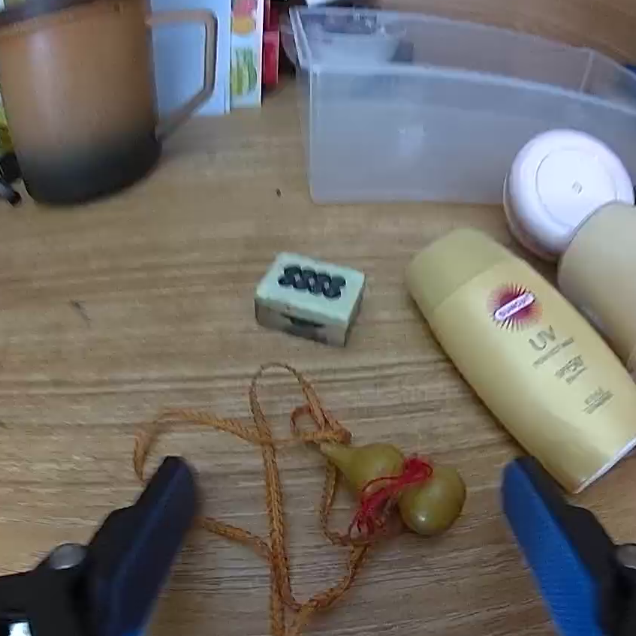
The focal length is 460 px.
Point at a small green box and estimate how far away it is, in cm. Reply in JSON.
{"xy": [311, 300], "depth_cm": 15.4}
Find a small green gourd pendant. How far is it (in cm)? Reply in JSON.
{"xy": [403, 483], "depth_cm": 11.4}
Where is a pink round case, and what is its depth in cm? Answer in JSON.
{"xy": [565, 186], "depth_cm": 17.9}
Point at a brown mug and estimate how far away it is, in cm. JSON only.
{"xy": [80, 96], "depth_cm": 16.6}
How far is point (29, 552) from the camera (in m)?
0.100
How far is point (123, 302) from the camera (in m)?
0.167
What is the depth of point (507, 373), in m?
0.136
